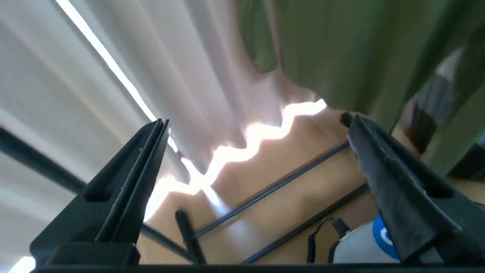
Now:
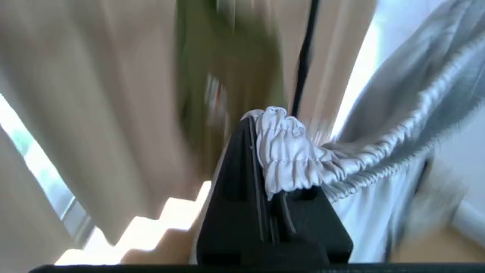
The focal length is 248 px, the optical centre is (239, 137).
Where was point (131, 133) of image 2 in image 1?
[212, 32]
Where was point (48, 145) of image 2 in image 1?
[125, 55]
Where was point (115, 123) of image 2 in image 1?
[192, 17]
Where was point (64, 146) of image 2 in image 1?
[142, 57]
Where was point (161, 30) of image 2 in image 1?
out of view
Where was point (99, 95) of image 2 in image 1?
out of view
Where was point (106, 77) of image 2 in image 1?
out of view
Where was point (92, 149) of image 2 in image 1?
[172, 60]
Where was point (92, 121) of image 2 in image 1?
[166, 19]
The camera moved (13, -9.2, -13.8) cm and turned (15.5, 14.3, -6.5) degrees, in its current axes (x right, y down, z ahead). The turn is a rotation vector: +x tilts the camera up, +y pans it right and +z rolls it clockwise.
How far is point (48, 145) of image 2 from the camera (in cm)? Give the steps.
Same point in image 1: (125, 55)
Lens distortion: small
Without the rotation = (125, 55) rotated by (-15.5, -14.3, 6.5) degrees = (57, 101)
Parallax in y = 101 − 145 = -44 px
Pixels from centre = 101 − 137 = -36 px
Depth = (focal length × move down − pixels from centre × move ahead) ÷ parallax = (248 × (-9.2) − (-36) × (-13.8)) ÷ (-44) = (-2281.6 − 496.8) ÷ (-44) = -2778.4 ÷ (-44) = 63.1 cm
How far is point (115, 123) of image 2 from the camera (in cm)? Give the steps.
Same point in image 1: (192, 17)
Lens distortion: small
Without the rotation = (192, 17) rotated by (-15.5, -14.3, 6.5) degrees = (141, 79)
Parallax in y = 79 − 123 = -44 px
Pixels from centre = 79 − 137 = -58 px
Depth = (focal length × move down − pixels from centre × move ahead) ÷ parallax = (248 × (-9.2) − (-58) × (-13.8)) ÷ (-44) = (-2281.6 − 800.4) ÷ (-44) = -3082 ÷ (-44) = 70.0 cm
